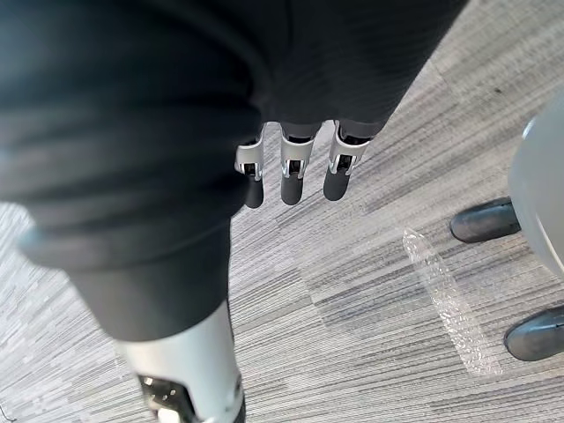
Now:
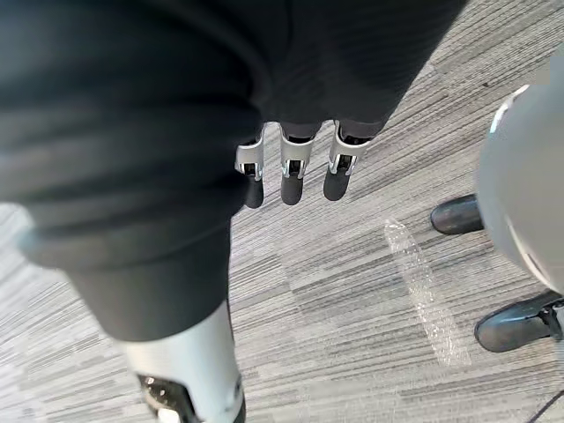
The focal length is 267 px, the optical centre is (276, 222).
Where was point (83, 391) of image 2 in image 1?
[125, 402]
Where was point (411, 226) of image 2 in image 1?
[430, 236]
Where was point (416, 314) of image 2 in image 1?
[441, 324]
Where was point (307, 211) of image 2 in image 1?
[324, 225]
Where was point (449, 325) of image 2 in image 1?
[477, 335]
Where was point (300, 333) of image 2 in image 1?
[325, 345]
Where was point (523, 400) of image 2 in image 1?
[559, 410]
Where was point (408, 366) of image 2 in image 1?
[437, 376]
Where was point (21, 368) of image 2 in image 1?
[69, 382]
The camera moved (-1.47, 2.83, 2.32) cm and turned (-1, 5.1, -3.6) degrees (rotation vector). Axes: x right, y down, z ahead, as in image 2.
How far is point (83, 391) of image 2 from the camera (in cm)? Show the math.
In image 1: (125, 402)
Lens distortion: small
Corrected for the turn = (125, 402) rotated by (1, -5.1, 3.6) degrees = (82, 395)
Shift in y = 395 - 391 = 4 px, too small to triangulate
Depth by eye: about 111.7 cm
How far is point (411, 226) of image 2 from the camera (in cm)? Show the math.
In image 1: (430, 236)
Lens distortion: small
Corrected for the turn = (430, 236) rotated by (1, -5.1, 3.6) degrees = (399, 239)
Shift in y = 239 - 226 = 13 px
Pixels from centre = 239 - 222 = 17 px
Depth = (focal length * move down - pixels from centre * move ahead) / shift = (267 * 2.83 - 17 * 2.32) / 13 = (755.61 - 39.44) / 13 = 716.17 / 13 = 55.1 cm
